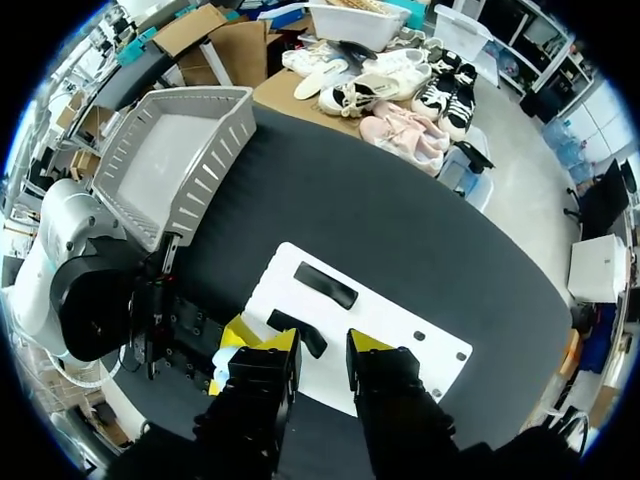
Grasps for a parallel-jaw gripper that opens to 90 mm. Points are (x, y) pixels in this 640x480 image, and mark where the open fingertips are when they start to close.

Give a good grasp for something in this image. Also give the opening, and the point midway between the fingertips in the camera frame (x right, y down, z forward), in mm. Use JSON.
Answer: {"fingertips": [[316, 300], [335, 267]], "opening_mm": 42, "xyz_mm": [2, 37, 231]}

